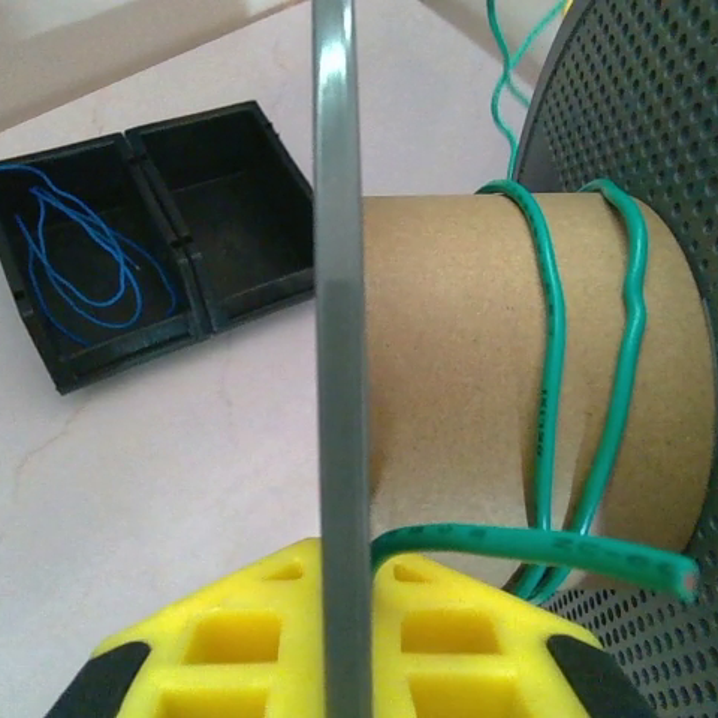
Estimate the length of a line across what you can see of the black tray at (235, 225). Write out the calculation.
Physical size ≈ 18.0 cm
Edge pixels: (197, 114), (281, 302)
Size in pixels = √((281 - 197)² + (302 - 114)²) = 206 px
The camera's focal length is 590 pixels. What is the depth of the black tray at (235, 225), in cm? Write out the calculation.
Distance from the camera = focal length × physical size / size in pixels = 590 × 18.0 / 206 = 51.6 cm
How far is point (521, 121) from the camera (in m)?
0.696
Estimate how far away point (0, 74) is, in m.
0.525
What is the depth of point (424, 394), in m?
0.103
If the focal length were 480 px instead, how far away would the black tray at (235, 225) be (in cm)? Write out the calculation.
Distance from the camera = focal length × physical size / size in pixels = 480 × 18.0 / 206 = 41.9 cm
